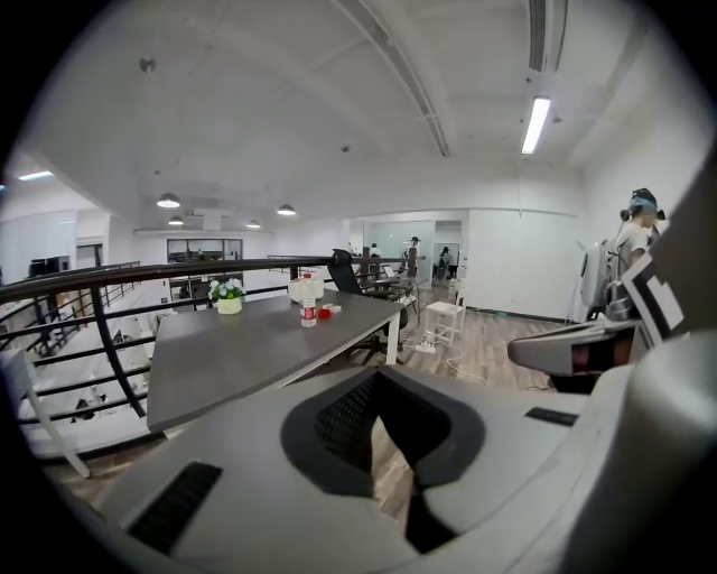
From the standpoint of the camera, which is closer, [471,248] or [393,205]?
[471,248]

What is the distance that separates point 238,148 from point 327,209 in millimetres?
2579

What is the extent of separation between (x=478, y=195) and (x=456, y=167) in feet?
2.46

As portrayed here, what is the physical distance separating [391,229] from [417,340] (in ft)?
13.78

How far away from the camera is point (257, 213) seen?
4909mm

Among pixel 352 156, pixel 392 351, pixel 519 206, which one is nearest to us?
pixel 392 351

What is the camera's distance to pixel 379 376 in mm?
94

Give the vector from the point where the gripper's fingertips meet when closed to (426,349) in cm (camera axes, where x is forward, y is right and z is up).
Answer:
(165.7, 59.5, -70.1)

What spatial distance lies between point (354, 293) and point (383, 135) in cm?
303.9

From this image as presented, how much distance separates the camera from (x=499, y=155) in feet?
7.81

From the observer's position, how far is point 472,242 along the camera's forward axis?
303.6 cm

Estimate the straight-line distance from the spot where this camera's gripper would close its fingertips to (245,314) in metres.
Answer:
0.90

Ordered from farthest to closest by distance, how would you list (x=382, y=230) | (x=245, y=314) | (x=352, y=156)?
1. (x=382, y=230)
2. (x=352, y=156)
3. (x=245, y=314)

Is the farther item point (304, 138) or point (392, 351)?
point (304, 138)

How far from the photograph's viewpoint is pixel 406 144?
2.82m

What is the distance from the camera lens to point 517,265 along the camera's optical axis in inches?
102.81

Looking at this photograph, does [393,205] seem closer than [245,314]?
No

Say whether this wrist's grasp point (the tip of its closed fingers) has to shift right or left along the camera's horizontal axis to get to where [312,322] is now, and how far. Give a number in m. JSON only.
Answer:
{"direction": "left", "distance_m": 0.258}

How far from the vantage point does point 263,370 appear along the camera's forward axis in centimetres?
36.7

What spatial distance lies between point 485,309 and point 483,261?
0.96m

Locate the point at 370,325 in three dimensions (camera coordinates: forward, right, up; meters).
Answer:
(0.740, -0.008, -0.197)

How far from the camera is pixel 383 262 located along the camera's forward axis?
2.55 meters

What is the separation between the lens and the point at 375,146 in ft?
9.58

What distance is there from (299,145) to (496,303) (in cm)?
499.3

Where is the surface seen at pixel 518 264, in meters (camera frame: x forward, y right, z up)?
(2.596, 2.742, 0.332)

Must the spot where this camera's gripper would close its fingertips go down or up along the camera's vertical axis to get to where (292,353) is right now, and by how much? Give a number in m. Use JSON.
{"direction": "down", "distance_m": 0.166}

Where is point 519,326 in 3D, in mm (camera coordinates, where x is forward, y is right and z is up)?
(2276, 2479, -764)
